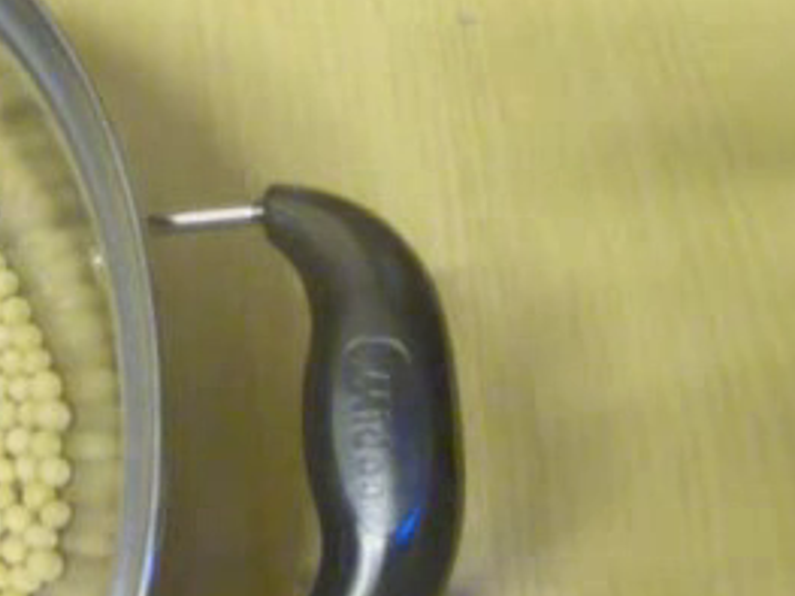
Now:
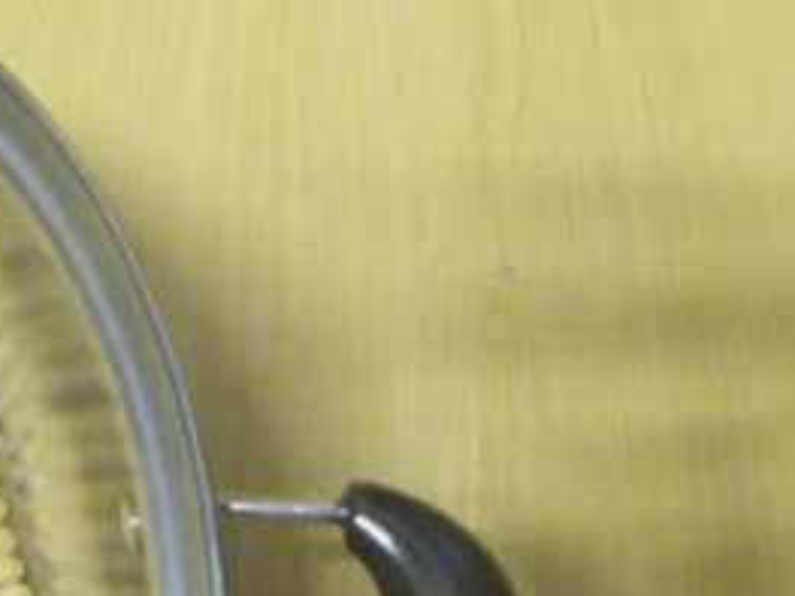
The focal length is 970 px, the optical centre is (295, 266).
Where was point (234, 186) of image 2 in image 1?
[212, 1]
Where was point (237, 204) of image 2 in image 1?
[217, 16]
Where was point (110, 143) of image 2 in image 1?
out of view
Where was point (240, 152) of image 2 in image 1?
out of view
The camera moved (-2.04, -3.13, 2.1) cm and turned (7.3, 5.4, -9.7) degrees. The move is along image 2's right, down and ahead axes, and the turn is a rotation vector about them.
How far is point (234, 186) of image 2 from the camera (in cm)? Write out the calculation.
In image 1: (212, 1)
Lens distortion: too large to triangulate
Depth by eye ≈ 24.3 cm
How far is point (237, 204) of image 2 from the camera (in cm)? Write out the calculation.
In image 1: (217, 16)
Lens distortion: too large to triangulate
Depth by eye ≈ 24.0 cm
